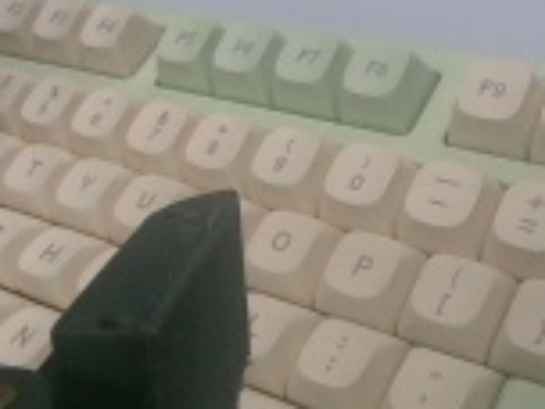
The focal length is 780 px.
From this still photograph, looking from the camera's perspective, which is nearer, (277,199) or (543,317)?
(543,317)

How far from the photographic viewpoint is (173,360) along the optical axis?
7.5 centimetres

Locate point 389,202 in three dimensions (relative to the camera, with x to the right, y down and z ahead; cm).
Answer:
(2.4, 0.0, 15.6)

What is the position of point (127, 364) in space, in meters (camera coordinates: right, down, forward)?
(-0.012, 0.014, 0.070)

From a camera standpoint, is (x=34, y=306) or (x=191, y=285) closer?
(x=191, y=285)

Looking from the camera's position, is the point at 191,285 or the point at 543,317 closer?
the point at 191,285

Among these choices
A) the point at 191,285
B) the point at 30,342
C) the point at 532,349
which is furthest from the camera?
the point at 30,342

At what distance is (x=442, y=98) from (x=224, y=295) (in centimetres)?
10.2

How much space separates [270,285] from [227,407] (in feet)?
0.221

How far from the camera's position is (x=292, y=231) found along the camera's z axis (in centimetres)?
16.0

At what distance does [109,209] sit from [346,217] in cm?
5.8

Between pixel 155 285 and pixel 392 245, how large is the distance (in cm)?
7.9

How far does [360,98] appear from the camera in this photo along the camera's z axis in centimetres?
17.4

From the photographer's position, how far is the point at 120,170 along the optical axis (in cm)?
19.1

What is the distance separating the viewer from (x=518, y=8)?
0.773ft

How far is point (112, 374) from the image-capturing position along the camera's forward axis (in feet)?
0.232

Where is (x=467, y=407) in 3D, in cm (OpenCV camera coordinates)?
(3.2, 3.3, 12.3)

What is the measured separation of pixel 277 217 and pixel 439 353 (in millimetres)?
47

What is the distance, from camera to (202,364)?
83 mm

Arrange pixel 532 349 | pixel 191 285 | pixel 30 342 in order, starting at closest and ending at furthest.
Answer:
pixel 191 285
pixel 532 349
pixel 30 342

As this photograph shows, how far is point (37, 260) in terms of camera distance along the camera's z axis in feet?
0.597

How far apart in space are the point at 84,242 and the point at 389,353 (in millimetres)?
79

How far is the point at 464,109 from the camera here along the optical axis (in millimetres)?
160
